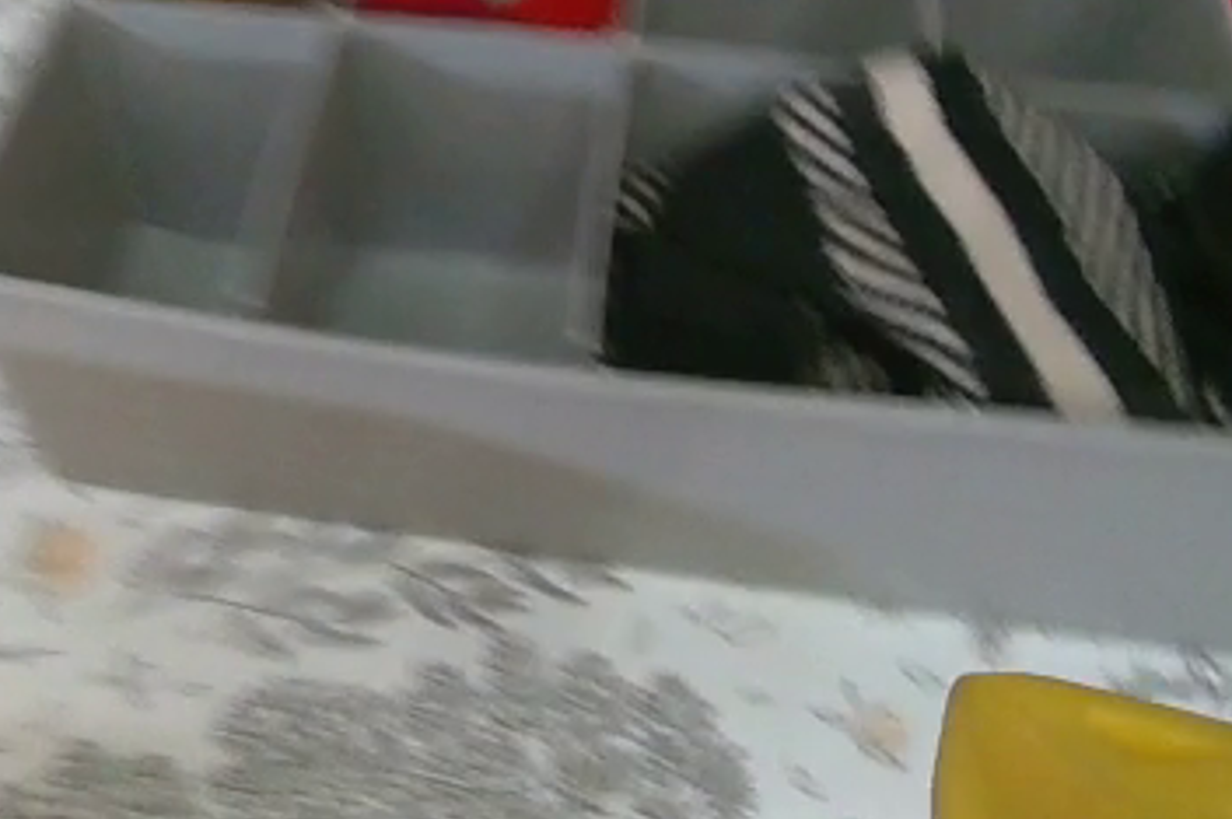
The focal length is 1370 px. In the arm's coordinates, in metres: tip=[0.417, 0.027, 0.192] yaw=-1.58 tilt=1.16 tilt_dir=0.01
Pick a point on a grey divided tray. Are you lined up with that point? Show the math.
Grey divided tray: pixel (446, 425)
Spot straight below the gripper: below the image
Error right in the image ~ -0.001 m
Error up in the image ~ 0.104 m
Image right, in the arm's axes = (cos(yaw), sin(yaw)) = (cos(-1.58), sin(-1.58)) = (-0.009, -1.000)
Image up, in the arm's axes = (-sin(yaw), cos(yaw)) = (1.000, -0.009)
Move = error right * image right + error up * image up = -0.001 * (-0.009, -1.000) + 0.104 * (1.000, -0.009) = (0.104, 0.000) m
Target = tip + move = (0.417, 0.027) + (0.104, 0.000) = (0.521, 0.027) m
Length of the move = sqrt(0.104**2 + 0.000**2) = 0.104 m
Lined up (within 0.02 m)? 0.104 >= 0.02, so no
